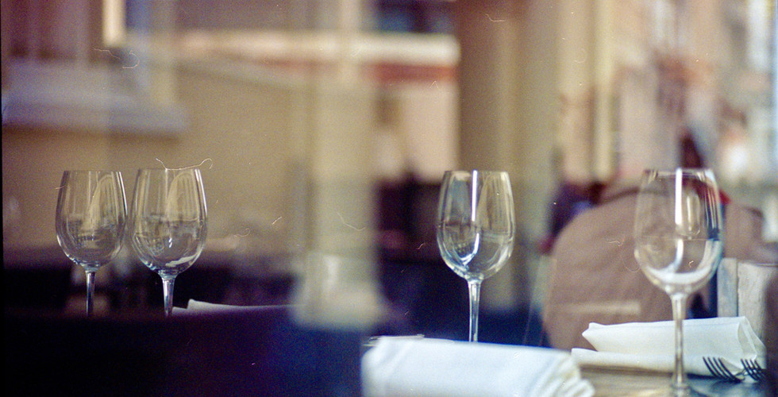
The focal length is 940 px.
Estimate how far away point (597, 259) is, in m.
1.475
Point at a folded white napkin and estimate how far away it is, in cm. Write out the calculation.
Position in the image: (662, 344)
Opposite edges: (573, 348), (764, 344)
Span in the image = √((764 − 573)² + (348 − 344)²) = 191 px
True span ≈ 19.1 cm
Distance from the camera = focal length × true span ÷ span in the image = 940 × 19.1 ÷ 191 = 94.0 cm
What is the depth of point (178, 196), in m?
0.984
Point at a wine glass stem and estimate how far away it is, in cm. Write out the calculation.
Position in the image: (474, 307)
Opposite edges: (473, 341), (475, 280)
Span in the image = √((475 − 473)² + (341 − 280)²) = 61 px
True span ≈ 6.6 cm
Distance from the camera = focal length × true span ÷ span in the image = 940 × 6.6 ÷ 61 = 101.7 cm
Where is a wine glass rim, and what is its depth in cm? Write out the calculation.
Position in the image: (678, 169)
Opposite edges: (643, 171), (712, 169)
Span in the image = √((712 − 643)² + (171 − 169)²) = 69 px
True span ≈ 6.4 cm
Distance from the camera = focal length × true span ÷ span in the image = 940 × 6.4 ÷ 69 = 87.2 cm
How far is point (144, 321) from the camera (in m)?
0.881
